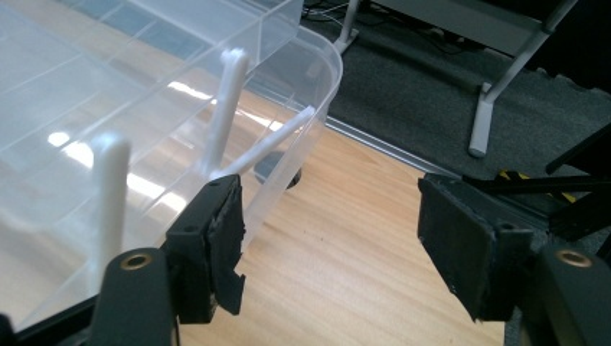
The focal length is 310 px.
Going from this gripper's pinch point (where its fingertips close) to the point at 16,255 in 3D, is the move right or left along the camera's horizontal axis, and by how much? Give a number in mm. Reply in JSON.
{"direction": "left", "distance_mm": 234}

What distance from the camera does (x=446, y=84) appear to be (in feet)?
5.124

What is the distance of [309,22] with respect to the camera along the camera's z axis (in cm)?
166.7

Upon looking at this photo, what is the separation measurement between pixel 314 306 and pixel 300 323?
1.8 centimetres

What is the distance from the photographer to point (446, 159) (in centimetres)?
128.2

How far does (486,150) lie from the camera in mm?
1343

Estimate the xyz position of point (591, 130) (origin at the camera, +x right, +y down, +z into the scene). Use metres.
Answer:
(1.412, -0.210, 1.533)

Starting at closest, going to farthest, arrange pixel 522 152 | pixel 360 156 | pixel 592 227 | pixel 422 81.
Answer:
pixel 360 156 → pixel 592 227 → pixel 522 152 → pixel 422 81

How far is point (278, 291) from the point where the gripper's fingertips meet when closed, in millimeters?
178

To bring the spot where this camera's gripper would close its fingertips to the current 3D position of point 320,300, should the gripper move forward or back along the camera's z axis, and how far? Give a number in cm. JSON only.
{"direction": "forward", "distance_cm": 15.0}

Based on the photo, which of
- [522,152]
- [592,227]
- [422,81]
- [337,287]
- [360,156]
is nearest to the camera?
[337,287]

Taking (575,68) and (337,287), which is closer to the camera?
(337,287)

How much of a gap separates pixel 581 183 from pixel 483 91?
70.0cm

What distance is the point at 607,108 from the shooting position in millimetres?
1643

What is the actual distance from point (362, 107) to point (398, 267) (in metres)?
1.163

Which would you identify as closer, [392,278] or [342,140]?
[392,278]

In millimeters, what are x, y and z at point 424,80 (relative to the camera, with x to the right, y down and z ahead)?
(595, -464, 1556)

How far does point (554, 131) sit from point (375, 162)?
5.215 ft

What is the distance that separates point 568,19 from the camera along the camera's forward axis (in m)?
1.510

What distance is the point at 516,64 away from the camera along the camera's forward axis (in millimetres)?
1310

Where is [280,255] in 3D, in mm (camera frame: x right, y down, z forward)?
(-22, 74, 279)

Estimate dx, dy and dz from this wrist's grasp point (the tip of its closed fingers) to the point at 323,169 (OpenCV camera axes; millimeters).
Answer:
(11, -11, 228)

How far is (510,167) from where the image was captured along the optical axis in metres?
1.312

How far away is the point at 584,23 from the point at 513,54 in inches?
20.17

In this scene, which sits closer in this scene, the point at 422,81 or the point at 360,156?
the point at 360,156

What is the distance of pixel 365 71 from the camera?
1520 mm

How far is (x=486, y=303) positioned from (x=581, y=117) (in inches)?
80.98
